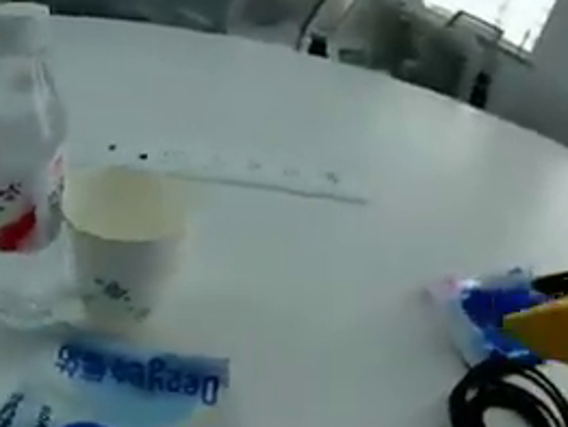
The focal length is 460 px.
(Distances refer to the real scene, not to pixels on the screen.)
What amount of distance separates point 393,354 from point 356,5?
7.011 feet

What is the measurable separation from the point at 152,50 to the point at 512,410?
2.395ft

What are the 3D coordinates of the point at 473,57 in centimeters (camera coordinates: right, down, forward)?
(66.8, -58.7, 150.8)

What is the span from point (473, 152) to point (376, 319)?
20.42 inches

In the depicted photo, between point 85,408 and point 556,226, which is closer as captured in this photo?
point 85,408

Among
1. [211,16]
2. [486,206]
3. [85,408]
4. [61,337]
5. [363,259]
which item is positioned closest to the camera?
[85,408]

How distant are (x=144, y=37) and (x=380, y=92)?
0.467 meters

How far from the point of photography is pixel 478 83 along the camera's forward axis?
149.9 cm

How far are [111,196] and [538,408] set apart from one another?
0.333 meters

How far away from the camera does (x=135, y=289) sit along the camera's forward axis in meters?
0.242

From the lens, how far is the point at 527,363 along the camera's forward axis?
12.52 inches

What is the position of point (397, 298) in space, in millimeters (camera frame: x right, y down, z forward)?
(92, 68, 362)

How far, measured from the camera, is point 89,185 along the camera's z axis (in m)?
0.240

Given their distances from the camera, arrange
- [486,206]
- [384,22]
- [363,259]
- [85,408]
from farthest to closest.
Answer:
[384,22] → [486,206] → [363,259] → [85,408]

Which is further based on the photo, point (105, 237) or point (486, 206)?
point (486, 206)

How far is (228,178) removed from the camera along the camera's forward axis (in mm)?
445

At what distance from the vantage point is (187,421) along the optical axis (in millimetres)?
216

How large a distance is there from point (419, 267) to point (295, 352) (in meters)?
0.172

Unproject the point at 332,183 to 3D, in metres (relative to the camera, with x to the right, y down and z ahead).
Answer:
(0.052, -0.033, 0.495)

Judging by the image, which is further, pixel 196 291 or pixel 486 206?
pixel 486 206

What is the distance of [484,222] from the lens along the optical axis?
1.738ft

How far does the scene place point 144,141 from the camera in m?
0.466

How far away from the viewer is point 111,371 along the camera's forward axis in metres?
0.226
